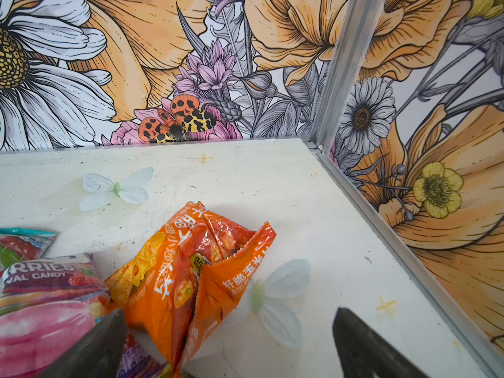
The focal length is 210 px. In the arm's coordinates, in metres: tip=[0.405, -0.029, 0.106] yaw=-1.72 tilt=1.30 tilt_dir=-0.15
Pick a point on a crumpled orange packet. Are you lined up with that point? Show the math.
Crumpled orange packet: at (195, 272)
Where the gripper would land, going straight down: (225, 375)
Offset right in the image ≈ -0.021 m
Offset up in the image ≈ 0.041 m
Image right, in the arm's axes = (cos(yaw), sin(yaw)) = (cos(-1.72), sin(-1.72)) = (-0.149, -0.989)
Image up, in the arm's axes = (-sin(yaw), cos(yaw)) = (0.989, -0.149)
Move = offset right × image right + offset up × image up = -0.021 × (-0.149, -0.989) + 0.041 × (0.989, -0.149) = (0.044, 0.015) m
Target = tip + move = (0.405, -0.029) + (0.044, 0.015) = (0.449, -0.014) m
Length of the move = √(0.044² + 0.015²) = 0.046 m
Lined up (within 0.02 m)? 0.046 ≥ 0.02, so no
